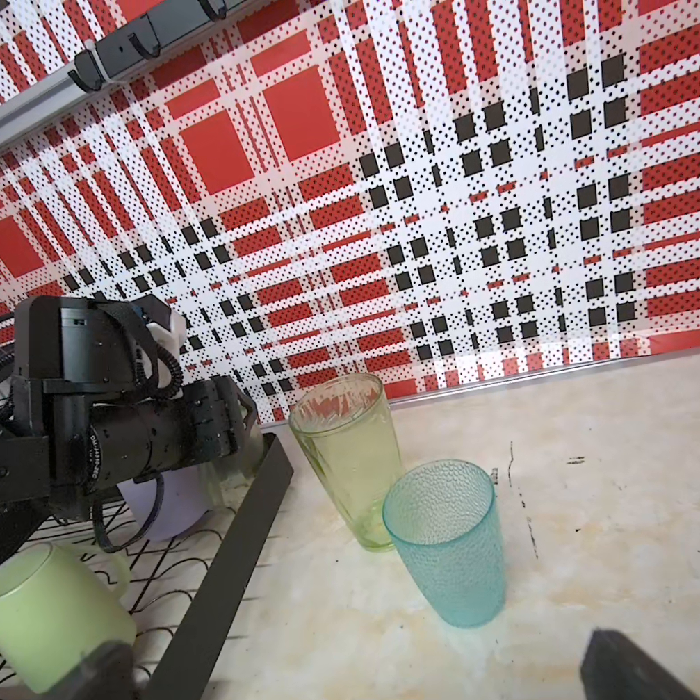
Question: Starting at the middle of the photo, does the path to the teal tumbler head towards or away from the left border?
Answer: away from

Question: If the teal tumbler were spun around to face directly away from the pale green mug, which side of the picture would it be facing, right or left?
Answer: right

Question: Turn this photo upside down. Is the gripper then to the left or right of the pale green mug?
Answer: left

